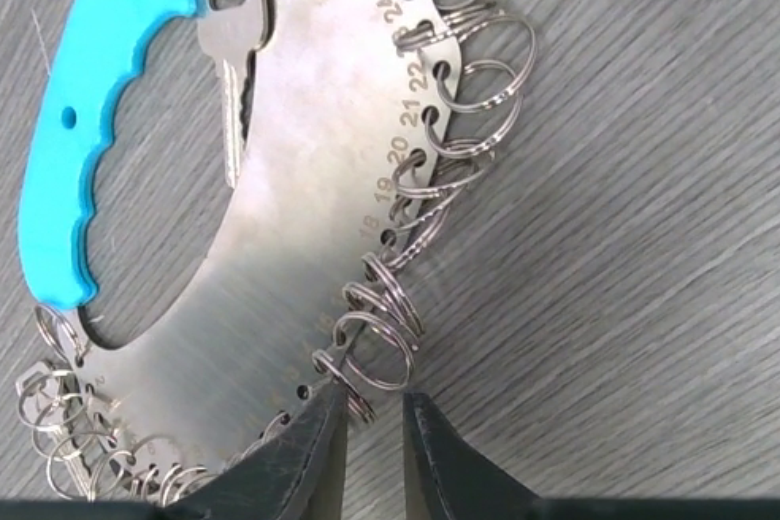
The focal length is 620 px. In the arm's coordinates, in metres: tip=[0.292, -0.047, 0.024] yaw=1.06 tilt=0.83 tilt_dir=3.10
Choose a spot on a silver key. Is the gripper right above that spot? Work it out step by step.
Silver key: pixel (230, 32)
Where the gripper would land: (388, 399)
Gap right in the image ≈ -0.042 m
Gap up in the image ≈ 0.091 m
Image right, in the arm's axes = (cos(yaw), sin(yaw)) = (cos(1.06), sin(1.06)) = (0.489, 0.872)
Image up, in the arm's axes = (-sin(yaw), cos(yaw)) = (-0.872, 0.489)
Move = gap right * image right + gap up * image up = -0.042 * (0.489, 0.872) + 0.091 * (-0.872, 0.489) = (-0.100, 0.008) m
New position = tip + move = (0.292, -0.047) + (-0.100, 0.008) = (0.192, -0.039) m
Distance to move = sqrt((-0.100)^2 + 0.008^2) = 0.100 m
Lined up (within 0.02 m)? 0.100 >= 0.02, so no
